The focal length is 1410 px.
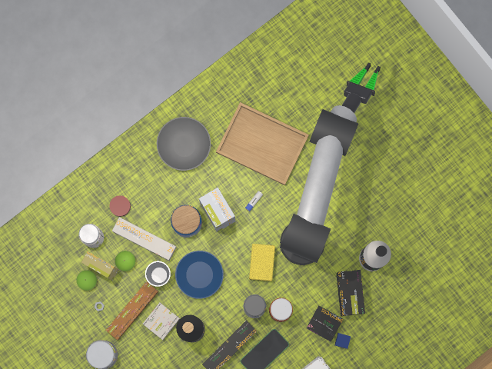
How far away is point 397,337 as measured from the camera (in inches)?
163.36

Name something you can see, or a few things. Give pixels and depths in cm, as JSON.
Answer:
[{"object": "box", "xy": [100, 266], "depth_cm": 402.1}]

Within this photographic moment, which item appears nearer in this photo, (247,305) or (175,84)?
(247,305)

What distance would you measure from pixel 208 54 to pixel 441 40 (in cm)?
106.8

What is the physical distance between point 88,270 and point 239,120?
25.02 inches

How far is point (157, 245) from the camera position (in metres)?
4.142

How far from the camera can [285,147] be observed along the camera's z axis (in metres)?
4.214

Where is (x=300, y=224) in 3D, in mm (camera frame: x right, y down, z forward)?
(145, 108, 3780)

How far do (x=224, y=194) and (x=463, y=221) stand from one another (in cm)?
71.8

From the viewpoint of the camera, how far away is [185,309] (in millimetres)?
4159

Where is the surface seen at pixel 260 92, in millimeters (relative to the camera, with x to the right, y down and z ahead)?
(43, -276, 4237)

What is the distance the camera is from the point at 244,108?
4.228 m

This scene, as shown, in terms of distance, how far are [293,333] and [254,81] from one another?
0.763 meters

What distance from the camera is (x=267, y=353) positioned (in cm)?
413.5

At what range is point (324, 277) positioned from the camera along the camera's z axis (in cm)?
417.0

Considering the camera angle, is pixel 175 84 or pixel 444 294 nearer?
pixel 444 294

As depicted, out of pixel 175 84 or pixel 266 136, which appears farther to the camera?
pixel 175 84

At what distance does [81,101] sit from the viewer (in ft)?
16.240
